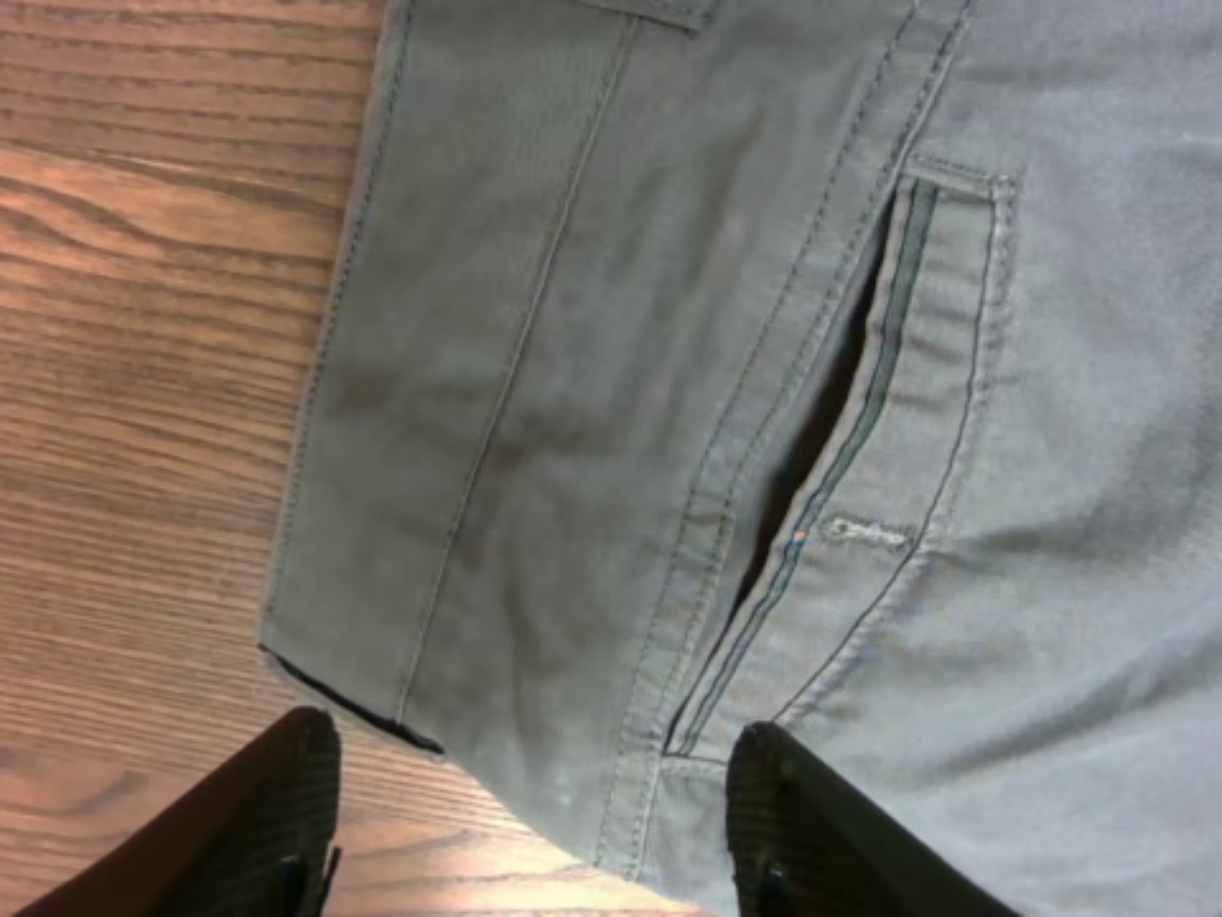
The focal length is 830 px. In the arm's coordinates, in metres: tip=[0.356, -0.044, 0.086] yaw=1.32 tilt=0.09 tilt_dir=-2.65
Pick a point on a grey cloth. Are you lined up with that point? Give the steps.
Grey cloth: at (1004, 194)
Spot straight below the gripper: (563, 457)
Offset right in the picture ≈ 0.081 m
Offset up in the picture ≈ 0.056 m
Picture right, in the arm's axes = (cos(yaw), sin(yaw)) = (cos(1.32), sin(1.32)) = (0.248, 0.969)
Picture up, in the arm's axes = (-sin(yaw), cos(yaw)) = (-0.969, 0.248)
Move = offset right × picture right + offset up × picture up = 0.081 × (0.248, 0.969) + 0.056 × (-0.969, 0.248) = (-0.034, 0.092) m
New position = tip + move = (0.356, -0.044) + (-0.034, 0.092) = (0.322, 0.048) m
Length of the move = √((-0.034)² + 0.092²) = 0.098 m
Lined up (within 0.02 m)? 0.098 ≥ 0.02, so no
